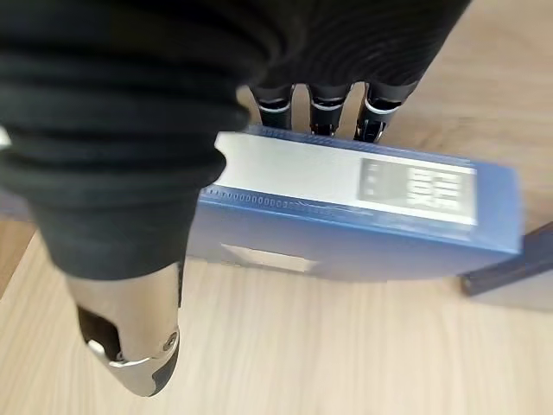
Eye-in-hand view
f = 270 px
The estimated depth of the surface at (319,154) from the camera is 12.0 cm.
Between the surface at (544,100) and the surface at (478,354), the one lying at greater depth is the surface at (478,354).
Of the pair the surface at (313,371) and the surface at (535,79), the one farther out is the surface at (313,371).
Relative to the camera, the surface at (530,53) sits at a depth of 13.0 cm.
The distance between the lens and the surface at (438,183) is 11.2 cm.
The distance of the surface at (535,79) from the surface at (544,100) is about 1.9 cm.
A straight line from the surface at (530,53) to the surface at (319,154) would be 11.9 cm long.
